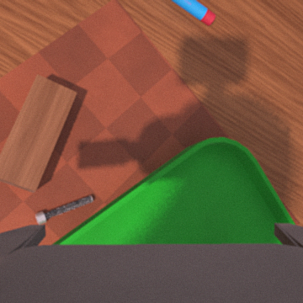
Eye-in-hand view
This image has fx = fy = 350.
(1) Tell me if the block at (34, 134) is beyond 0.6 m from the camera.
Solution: No
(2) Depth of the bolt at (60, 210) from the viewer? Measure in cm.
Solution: 27.9 cm
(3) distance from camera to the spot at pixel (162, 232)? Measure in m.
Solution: 0.313 m
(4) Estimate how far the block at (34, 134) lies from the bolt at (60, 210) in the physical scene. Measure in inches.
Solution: 2.5 in
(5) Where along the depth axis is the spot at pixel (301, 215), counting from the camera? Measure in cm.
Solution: 37.9 cm
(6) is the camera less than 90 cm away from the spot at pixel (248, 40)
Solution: Yes
